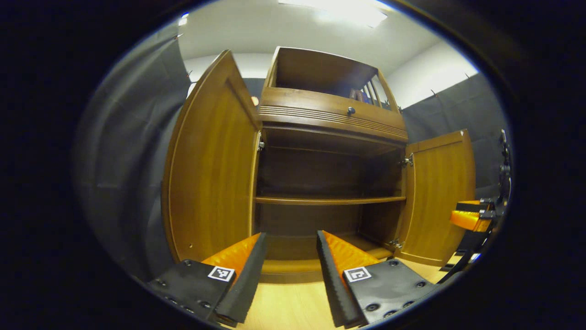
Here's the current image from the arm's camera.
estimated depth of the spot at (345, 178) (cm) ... 80
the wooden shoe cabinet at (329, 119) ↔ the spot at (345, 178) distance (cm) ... 50
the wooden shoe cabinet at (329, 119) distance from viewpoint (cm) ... 41
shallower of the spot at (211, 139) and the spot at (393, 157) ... spot at (211, 139)
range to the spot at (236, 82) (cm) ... 19
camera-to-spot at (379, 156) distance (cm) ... 65
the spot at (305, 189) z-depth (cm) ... 79
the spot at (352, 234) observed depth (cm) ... 76
